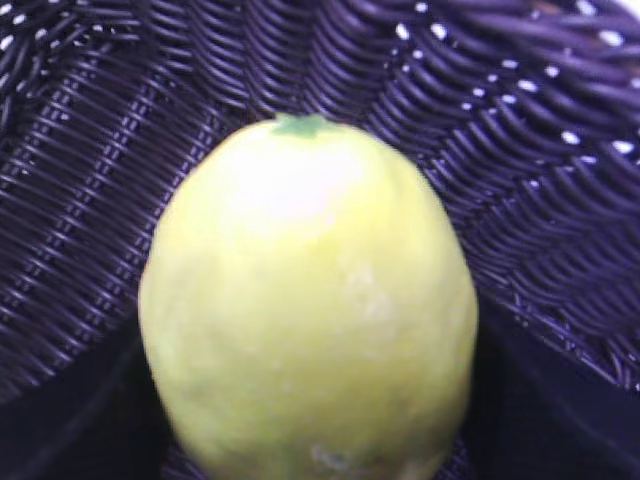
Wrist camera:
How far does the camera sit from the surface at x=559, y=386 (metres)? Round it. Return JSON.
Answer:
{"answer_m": 0.08}
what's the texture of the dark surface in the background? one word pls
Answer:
Woven
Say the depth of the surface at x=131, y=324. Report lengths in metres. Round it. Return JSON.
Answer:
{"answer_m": 0.10}
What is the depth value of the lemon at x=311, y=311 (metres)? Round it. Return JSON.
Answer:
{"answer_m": 0.07}
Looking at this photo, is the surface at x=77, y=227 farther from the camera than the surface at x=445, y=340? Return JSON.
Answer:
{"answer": true}
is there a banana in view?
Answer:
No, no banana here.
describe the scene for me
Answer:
A yellow, rounded fruit-like object with a small green mark at its top sits in the middle of the view. Behind it is a dark purple-looking woven surface that resembles a basket, with bright light glinting off the strands.
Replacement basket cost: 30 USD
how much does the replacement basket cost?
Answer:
The replacement basket costs 30 USD.
